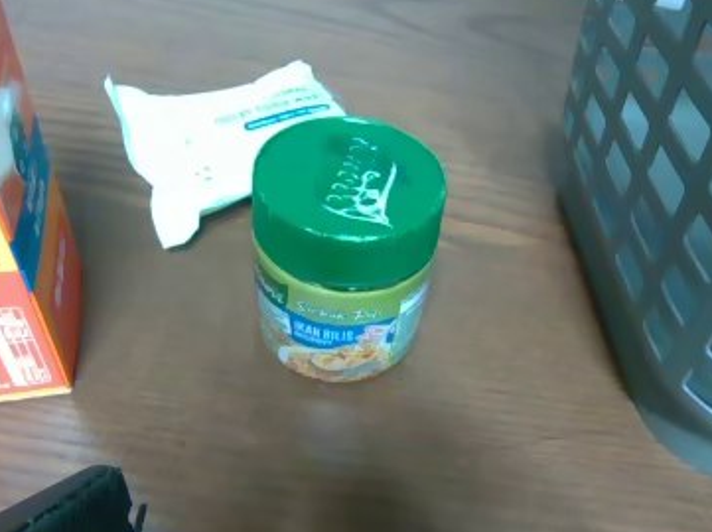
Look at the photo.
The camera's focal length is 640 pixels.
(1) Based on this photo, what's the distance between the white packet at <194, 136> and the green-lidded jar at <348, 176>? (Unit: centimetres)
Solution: Approximately 11.3 centimeters
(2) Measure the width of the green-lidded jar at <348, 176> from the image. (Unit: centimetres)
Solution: Approximately 6.0 centimeters
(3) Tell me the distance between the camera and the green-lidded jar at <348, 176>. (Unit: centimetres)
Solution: Approximately 21.5 centimeters
